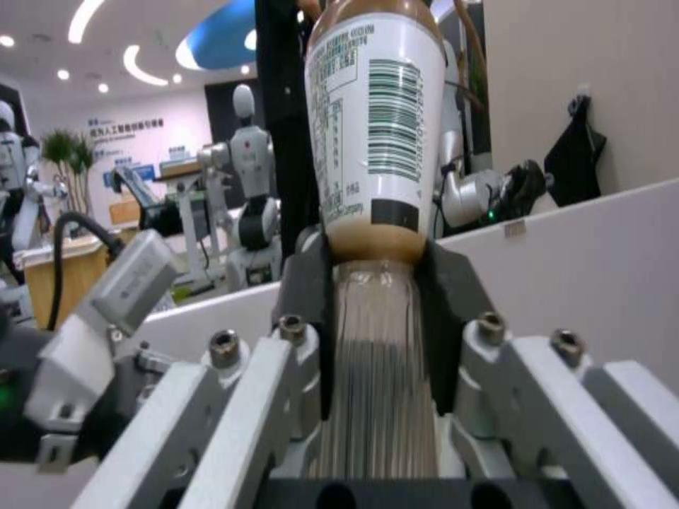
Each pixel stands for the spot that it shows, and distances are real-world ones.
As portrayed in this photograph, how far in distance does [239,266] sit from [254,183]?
17.13 inches

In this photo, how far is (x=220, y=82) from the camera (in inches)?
224.18

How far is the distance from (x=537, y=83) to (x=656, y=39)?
20.18 inches

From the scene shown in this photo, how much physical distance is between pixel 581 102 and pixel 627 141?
0.211 meters

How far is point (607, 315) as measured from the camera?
721mm

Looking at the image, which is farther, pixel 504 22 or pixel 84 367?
pixel 504 22

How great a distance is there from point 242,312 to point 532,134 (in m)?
1.702

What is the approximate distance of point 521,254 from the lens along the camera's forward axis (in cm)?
65.6

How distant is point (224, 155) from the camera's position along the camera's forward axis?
2.267 m

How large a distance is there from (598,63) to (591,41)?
0.246 ft

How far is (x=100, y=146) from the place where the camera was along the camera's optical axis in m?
5.319

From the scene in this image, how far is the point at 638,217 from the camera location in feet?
2.357

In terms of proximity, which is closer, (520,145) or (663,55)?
(663,55)

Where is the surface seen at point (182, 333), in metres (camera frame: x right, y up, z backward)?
(-0.235, -0.088, -0.513)

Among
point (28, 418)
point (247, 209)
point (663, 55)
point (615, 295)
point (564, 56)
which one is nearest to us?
point (28, 418)

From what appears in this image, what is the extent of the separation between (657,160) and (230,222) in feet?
7.259

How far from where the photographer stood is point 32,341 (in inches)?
7.32

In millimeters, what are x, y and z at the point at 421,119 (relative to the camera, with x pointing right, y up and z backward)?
(27, 34, -115)

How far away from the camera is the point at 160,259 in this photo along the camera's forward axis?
21.1cm

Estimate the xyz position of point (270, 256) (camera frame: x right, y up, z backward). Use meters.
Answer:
(-0.461, -0.013, -2.284)

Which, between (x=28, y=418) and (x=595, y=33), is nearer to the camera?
(x=28, y=418)

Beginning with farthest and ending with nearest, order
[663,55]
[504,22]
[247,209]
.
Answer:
1. [247,209]
2. [504,22]
3. [663,55]

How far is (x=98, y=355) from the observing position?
0.196 metres
